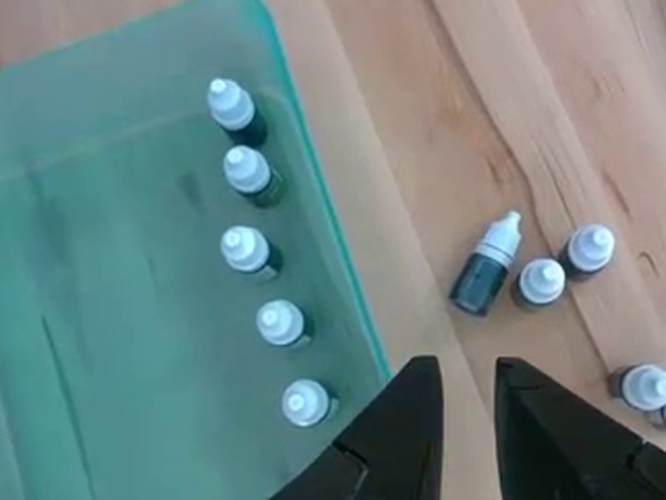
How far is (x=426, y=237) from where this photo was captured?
1.016 feet

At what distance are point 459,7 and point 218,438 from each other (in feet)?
0.768

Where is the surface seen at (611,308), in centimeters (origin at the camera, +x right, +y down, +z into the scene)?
(12.5, 2.6, 29.0)

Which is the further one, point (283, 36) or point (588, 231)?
point (283, 36)

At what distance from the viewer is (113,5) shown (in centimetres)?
36.0

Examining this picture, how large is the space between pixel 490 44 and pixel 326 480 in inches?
11.68

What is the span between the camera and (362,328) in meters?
0.305

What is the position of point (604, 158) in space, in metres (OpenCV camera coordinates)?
(0.127, -0.043, 0.304)

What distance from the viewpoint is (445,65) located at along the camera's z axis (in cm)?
32.6

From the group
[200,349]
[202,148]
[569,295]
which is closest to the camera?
[569,295]

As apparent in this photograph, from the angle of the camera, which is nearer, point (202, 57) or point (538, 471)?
point (538, 471)

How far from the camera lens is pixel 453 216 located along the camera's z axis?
12.20 inches

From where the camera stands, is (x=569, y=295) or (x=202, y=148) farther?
(x=202, y=148)

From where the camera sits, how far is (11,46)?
0.364 meters

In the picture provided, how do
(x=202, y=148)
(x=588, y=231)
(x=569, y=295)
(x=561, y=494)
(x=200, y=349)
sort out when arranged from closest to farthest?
(x=561, y=494), (x=588, y=231), (x=569, y=295), (x=200, y=349), (x=202, y=148)

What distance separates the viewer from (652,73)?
309 mm

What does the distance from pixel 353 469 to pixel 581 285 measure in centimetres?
25.2

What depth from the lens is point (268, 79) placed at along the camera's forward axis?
336mm

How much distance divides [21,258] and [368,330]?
16.9 centimetres

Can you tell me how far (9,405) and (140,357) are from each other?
63mm

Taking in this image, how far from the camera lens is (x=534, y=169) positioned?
1.012 feet

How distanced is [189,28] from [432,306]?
182 mm

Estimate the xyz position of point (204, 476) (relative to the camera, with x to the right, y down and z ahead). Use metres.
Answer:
(-0.056, 0.100, 0.302)
